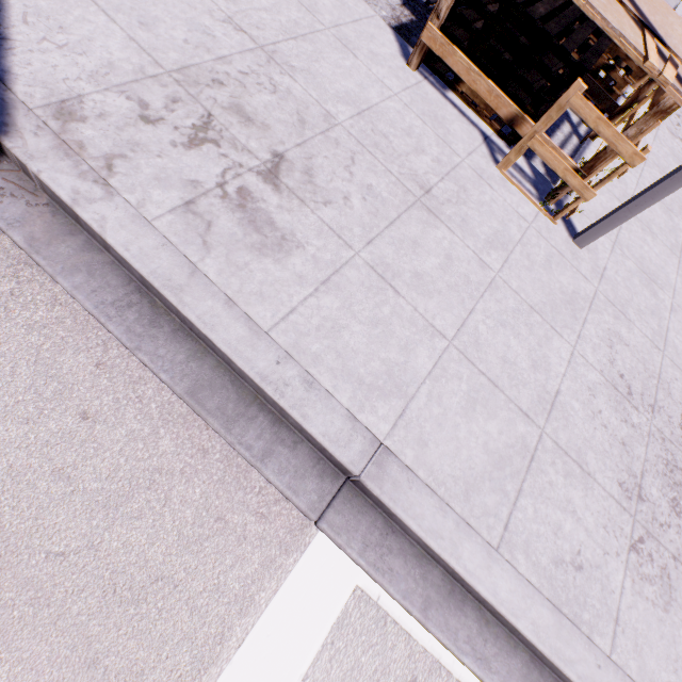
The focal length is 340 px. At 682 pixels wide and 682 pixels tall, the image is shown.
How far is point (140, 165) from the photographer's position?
110 inches

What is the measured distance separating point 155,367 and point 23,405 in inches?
30.4

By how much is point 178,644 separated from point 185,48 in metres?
5.03

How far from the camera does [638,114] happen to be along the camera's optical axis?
7.91 m

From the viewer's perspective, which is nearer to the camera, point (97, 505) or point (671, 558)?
point (97, 505)

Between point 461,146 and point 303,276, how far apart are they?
11.0ft

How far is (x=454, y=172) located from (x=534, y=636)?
15.6 feet

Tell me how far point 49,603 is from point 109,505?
52 centimetres

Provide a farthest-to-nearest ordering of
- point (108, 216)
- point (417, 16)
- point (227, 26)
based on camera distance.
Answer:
1. point (417, 16)
2. point (227, 26)
3. point (108, 216)

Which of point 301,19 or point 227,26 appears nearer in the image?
point 227,26

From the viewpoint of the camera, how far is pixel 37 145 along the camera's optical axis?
2527 mm

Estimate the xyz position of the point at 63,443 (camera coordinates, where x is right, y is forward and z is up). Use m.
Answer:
(-1.78, 2.18, -0.66)

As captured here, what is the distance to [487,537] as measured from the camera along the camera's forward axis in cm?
271

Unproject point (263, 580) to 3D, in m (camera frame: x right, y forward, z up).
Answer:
(-0.52, 2.30, -1.61)

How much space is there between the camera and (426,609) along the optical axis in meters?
2.54

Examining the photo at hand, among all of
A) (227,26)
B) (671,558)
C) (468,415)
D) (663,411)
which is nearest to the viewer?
(468,415)

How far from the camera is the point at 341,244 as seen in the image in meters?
3.27

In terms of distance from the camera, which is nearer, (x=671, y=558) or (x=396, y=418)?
(x=396, y=418)

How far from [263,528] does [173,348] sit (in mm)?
1458

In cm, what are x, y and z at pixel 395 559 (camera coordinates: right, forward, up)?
(42, 259, -166)

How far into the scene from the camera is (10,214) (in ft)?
8.18

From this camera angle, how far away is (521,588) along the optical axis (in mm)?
2631

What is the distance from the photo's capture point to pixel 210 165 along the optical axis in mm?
3051
